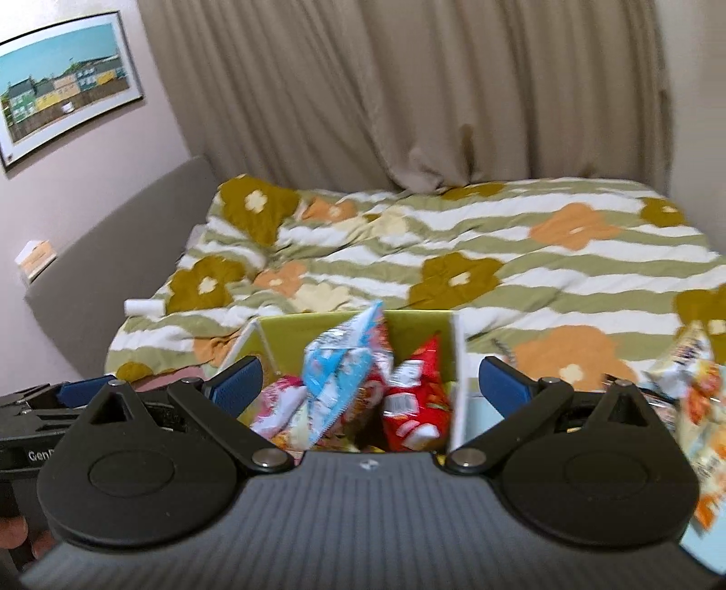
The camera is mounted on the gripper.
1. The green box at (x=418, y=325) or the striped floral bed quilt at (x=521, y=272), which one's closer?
It's the green box.
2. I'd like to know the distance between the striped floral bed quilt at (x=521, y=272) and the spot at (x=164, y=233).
About 126.4 centimeters.
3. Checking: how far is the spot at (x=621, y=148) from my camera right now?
About 98.8 centimeters.
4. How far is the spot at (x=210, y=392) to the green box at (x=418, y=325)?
Best guess: 27.2 centimeters.
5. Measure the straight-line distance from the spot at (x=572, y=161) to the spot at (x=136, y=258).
They're about 172.8 centimeters apart.
